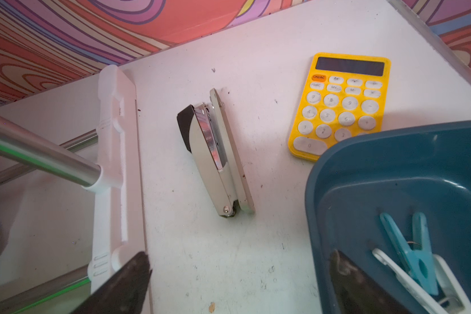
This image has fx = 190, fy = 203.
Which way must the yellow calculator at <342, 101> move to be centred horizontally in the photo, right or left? Left.
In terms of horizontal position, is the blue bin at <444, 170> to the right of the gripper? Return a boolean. True
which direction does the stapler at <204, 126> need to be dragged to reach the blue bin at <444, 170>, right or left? Right.
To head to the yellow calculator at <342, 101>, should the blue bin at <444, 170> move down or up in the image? Up.
